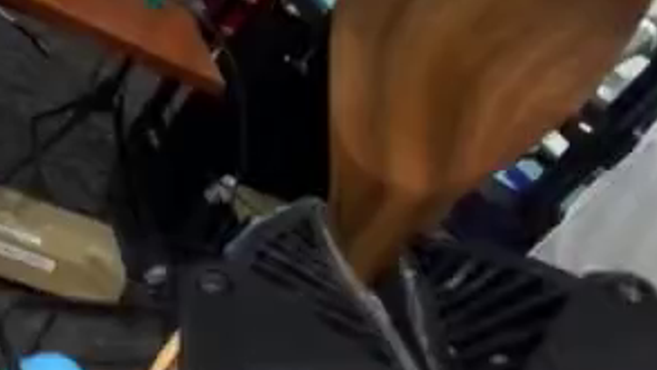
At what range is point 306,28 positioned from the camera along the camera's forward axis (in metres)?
2.282

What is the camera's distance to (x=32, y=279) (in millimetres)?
1788

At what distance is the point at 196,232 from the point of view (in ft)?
8.075

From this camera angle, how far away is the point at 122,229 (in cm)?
233.6

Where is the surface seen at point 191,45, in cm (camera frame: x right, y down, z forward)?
(-26.8, -27.4, 158.2)

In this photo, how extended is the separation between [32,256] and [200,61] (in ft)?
2.021

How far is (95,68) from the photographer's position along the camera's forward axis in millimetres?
3133

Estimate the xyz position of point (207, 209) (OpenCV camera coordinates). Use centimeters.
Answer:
(-38.0, 7.8, 254.1)

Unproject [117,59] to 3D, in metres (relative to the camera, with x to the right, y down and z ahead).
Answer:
(-0.867, -0.520, 3.277)

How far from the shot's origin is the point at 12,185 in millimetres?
2163

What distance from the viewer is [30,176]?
2.255 meters

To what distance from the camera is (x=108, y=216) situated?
2349mm

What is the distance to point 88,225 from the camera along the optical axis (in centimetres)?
200.2
